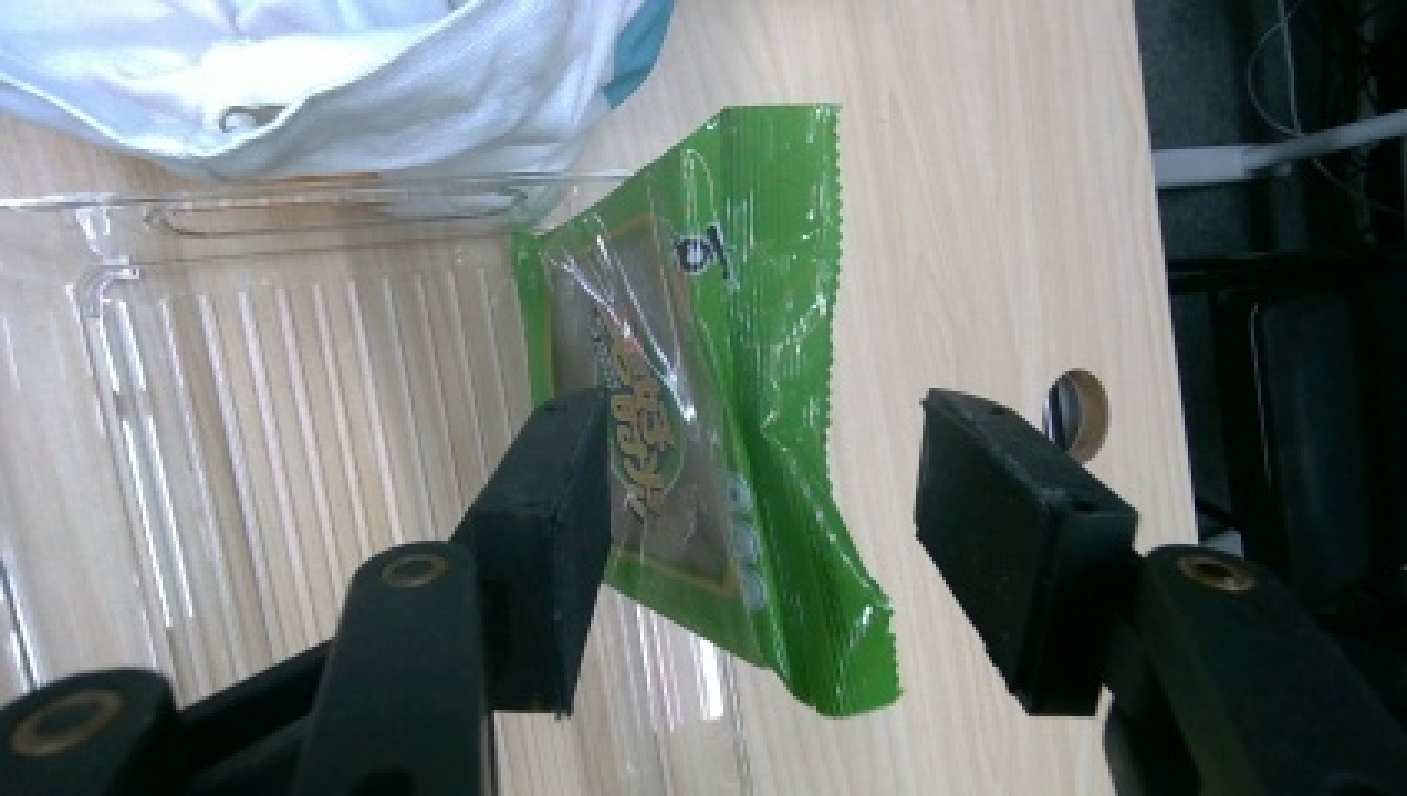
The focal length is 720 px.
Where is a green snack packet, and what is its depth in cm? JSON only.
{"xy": [731, 432], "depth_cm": 13.7}
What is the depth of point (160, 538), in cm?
21.6
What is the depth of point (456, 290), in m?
0.248
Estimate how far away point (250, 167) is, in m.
0.145
